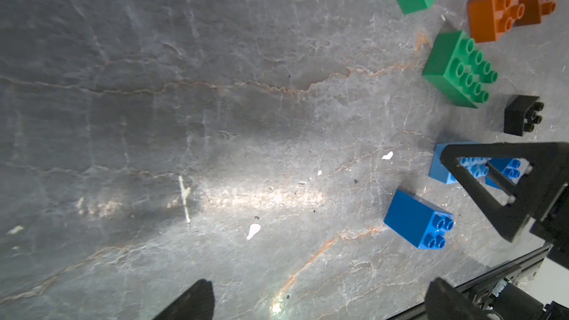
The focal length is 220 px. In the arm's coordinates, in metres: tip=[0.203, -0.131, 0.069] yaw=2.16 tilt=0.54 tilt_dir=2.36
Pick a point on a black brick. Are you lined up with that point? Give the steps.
Black brick: pixel (522, 115)
Going straight down, the gripper lands at: (270, 213)
Gap right in the picture ~ 0.282 m
Gap up in the picture ~ 0.037 m
Picture right, in the arm's axes = (cos(yaw), sin(yaw)) = (cos(2.16), sin(2.16)) = (-0.556, 0.831)
Picture up, in the arm's axes = (-sin(yaw), cos(yaw)) = (-0.831, -0.556)
Move = gap right * picture right + gap up * picture up = 0.282 * (-0.556, 0.831) + 0.037 * (-0.831, -0.556) = (-0.188, 0.214) m
Target = tip + move = (0.203, -0.131) + (-0.188, 0.214) = (0.015, 0.083) m
Length of the move = sqrt((-0.188)**2 + 0.214**2) = 0.285 m
Lined up (within 0.02 m)? 0.285 >= 0.02, so no
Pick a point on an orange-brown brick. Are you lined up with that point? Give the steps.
Orange-brown brick: pixel (496, 7)
Going straight down, the gripper lands at: (270, 213)
Gap right in the picture ~ 0.177 m
Gap up in the picture ~ 0.121 m
Picture right, in the arm's axes = (cos(yaw), sin(yaw)) = (cos(2.16), sin(2.16)) = (-0.556, 0.831)
Picture up, in the arm's axes = (-sin(yaw), cos(yaw)) = (-0.831, -0.556)
Move = gap right * picture right + gap up * picture up = 0.177 * (-0.556, 0.831) + 0.121 * (-0.831, -0.556) = (-0.199, 0.080) m
Target = tip + move = (0.203, -0.131) + (-0.199, 0.080) = (0.004, -0.051) m
Length of the move = sqrt((-0.199)**2 + 0.080**2) = 0.214 m
Lined up (within 0.02 m)? 0.214 >= 0.02, so no
